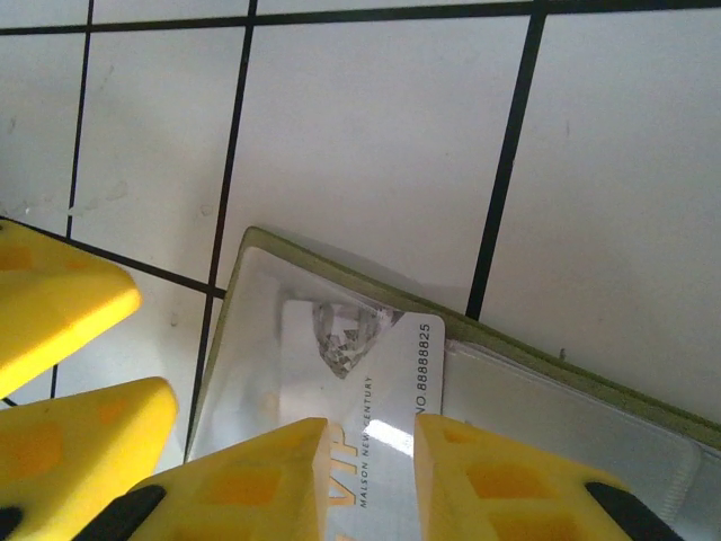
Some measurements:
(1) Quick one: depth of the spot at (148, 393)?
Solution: 10.0 cm
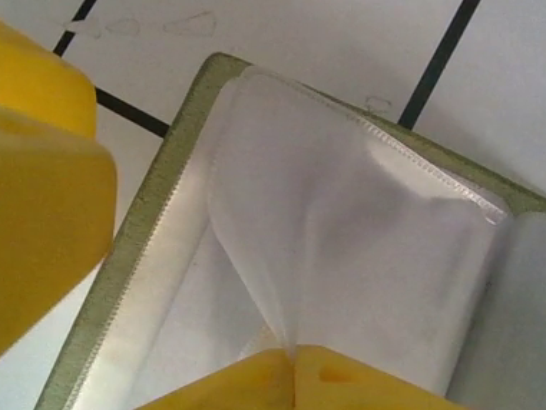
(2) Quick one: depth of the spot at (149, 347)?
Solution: 13.9 cm
